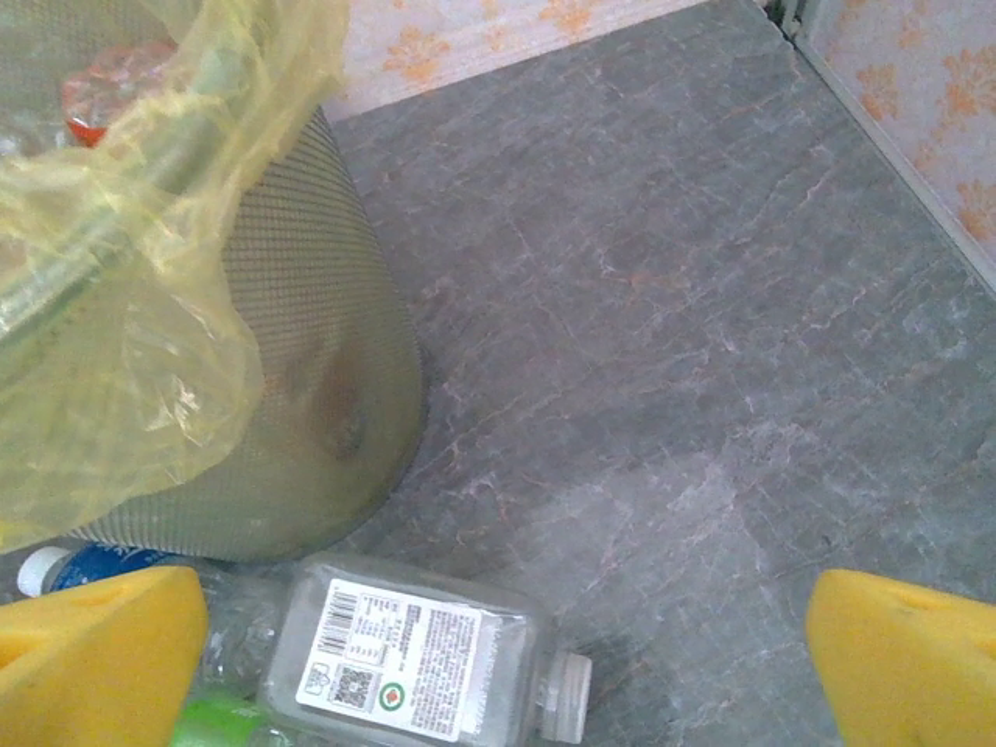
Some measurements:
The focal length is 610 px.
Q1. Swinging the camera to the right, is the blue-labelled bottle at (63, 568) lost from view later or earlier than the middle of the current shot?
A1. Earlier.

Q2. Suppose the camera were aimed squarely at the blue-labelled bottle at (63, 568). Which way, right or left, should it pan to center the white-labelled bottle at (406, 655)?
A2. Right.

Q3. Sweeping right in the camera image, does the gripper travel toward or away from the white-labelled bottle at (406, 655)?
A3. Away from.

